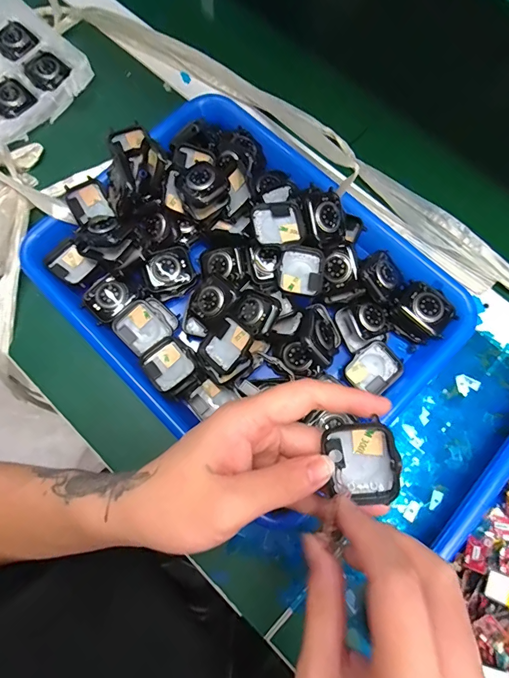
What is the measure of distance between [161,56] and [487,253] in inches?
15.04

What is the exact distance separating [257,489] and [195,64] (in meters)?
0.42

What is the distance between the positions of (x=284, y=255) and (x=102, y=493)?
22.3 centimetres

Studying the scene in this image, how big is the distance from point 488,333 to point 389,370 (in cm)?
9.7

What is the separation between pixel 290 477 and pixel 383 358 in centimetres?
16.7

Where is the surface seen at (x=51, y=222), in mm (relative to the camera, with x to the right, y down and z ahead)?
(-181, -104, 348)

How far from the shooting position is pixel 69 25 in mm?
423

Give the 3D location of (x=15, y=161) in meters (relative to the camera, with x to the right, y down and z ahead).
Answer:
(-0.236, -0.176, 0.386)

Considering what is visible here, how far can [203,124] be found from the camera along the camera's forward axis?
34.3 cm

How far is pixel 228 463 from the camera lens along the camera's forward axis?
19.8 centimetres

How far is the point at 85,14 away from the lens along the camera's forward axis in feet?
1.35

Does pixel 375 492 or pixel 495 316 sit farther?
pixel 495 316

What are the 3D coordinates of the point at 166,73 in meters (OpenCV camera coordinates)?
(-0.091, -0.276, 0.406)

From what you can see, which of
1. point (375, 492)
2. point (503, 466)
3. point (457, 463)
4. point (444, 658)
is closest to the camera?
point (444, 658)

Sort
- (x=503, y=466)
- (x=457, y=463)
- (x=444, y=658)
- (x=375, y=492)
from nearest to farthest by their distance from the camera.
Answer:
1. (x=444, y=658)
2. (x=375, y=492)
3. (x=503, y=466)
4. (x=457, y=463)

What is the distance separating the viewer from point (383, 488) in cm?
21.1

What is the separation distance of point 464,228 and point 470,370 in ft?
0.41

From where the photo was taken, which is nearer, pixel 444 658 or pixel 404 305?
pixel 444 658

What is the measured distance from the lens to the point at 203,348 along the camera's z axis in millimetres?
323

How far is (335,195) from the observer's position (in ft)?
1.08

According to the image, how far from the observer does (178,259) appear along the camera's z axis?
0.34m

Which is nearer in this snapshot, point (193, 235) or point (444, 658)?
point (444, 658)

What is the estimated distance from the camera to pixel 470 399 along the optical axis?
0.33 m
